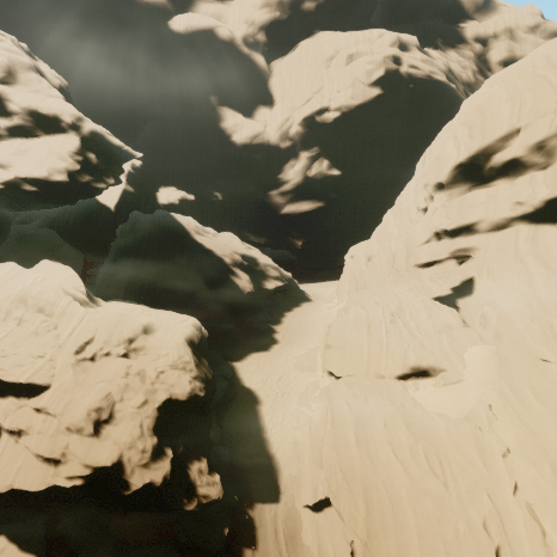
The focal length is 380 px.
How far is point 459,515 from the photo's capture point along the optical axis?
1460 centimetres

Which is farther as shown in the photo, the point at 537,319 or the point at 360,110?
the point at 360,110

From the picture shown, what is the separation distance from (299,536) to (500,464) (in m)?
9.65

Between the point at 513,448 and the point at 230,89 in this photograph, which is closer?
the point at 513,448

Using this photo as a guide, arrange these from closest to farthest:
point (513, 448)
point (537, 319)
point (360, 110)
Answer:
point (513, 448)
point (537, 319)
point (360, 110)

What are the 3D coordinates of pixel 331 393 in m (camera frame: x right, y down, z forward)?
(3.30, 7.33, 23.80)

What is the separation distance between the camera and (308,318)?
4081 centimetres

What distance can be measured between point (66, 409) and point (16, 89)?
31.8m

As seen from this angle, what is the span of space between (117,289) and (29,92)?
1882 cm

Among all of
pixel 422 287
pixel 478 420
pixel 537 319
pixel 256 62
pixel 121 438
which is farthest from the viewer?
pixel 256 62

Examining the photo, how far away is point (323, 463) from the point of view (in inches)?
806

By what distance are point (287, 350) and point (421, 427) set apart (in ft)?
51.1

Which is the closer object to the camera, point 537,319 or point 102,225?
point 537,319

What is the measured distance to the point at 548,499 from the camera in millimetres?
14882

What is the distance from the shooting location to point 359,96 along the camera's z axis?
66.2 metres

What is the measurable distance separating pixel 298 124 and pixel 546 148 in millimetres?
48639

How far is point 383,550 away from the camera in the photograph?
47.3 feet

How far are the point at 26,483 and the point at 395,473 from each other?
50.4ft

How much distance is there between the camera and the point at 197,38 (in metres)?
75.8

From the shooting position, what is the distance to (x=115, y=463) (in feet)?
47.5

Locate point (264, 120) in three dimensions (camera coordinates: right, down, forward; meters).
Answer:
(-2.77, -28.97, 73.19)

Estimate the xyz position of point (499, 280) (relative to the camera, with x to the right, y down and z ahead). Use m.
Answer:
(15.35, 0.25, 27.67)

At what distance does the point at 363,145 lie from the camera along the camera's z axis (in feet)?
228
